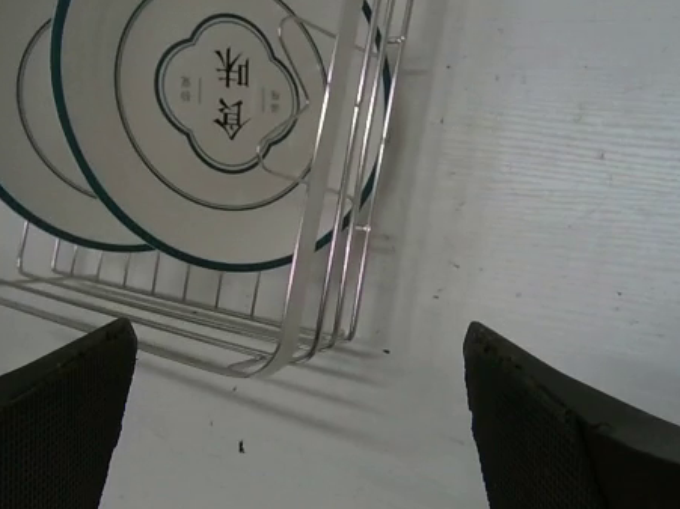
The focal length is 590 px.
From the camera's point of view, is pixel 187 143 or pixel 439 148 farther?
pixel 439 148

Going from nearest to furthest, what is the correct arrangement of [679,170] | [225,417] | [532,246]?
[679,170], [532,246], [225,417]

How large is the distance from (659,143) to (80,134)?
264 millimetres

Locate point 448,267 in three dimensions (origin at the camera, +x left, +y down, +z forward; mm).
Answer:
(-59, 7, 327)

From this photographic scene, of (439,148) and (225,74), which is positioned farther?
(439,148)

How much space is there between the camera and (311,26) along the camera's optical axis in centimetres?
30.1

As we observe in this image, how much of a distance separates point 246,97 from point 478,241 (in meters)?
0.144

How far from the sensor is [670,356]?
26.8 cm

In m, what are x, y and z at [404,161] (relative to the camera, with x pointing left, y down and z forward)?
(-0.038, -0.054, 0.349)

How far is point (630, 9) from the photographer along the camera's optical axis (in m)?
0.298

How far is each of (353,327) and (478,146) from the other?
0.409 ft

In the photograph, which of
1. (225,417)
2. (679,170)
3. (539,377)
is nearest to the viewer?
(539,377)

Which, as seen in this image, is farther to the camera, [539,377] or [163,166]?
[163,166]

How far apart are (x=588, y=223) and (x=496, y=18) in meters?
0.128

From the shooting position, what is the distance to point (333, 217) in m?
0.341

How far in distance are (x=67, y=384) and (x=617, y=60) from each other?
0.294m

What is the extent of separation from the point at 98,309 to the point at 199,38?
254 mm

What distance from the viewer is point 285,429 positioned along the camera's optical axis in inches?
14.33

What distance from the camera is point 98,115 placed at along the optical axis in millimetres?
255

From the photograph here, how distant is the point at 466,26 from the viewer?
34.1 cm

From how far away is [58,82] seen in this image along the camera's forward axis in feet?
0.786

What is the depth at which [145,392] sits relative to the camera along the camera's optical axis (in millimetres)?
429

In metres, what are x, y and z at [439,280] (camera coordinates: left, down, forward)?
(-0.055, 0.015, 0.328)
